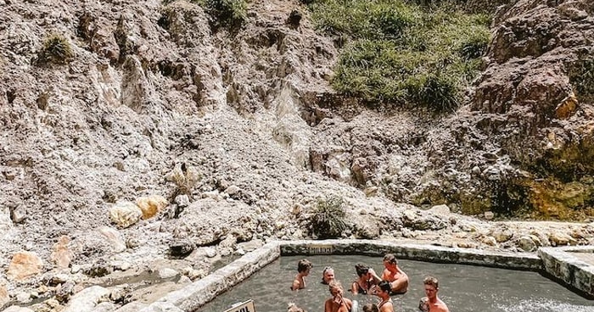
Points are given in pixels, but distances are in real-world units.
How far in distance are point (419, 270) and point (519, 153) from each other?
19.5 feet

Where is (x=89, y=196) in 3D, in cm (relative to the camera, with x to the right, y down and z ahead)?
(-542, 106, 866)

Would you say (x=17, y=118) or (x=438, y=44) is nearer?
(x=17, y=118)

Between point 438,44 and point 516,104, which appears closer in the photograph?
point 516,104

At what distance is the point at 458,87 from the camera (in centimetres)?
1359

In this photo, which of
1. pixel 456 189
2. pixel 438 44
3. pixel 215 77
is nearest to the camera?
pixel 456 189

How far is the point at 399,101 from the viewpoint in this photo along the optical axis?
554 inches

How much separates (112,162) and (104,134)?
3.29 ft

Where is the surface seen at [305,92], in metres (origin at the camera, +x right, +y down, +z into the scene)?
(0.23, -2.44, 14.48)

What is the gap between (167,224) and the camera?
29.7 ft

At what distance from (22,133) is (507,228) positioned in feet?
41.0

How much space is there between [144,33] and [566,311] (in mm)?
14360

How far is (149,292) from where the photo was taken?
6.21 m

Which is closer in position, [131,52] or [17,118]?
[17,118]

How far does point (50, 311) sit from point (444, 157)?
11.4m

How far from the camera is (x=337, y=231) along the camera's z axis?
945 cm

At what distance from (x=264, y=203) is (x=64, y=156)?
5586mm

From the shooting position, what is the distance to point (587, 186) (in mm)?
10260

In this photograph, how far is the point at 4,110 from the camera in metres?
8.39

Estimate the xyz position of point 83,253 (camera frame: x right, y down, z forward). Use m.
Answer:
(-4.75, 2.18, 7.27)

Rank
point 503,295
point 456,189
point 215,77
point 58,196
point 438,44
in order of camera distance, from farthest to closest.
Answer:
point 438,44, point 215,77, point 456,189, point 58,196, point 503,295

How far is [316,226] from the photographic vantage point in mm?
9555

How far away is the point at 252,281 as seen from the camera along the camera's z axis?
7.07 m
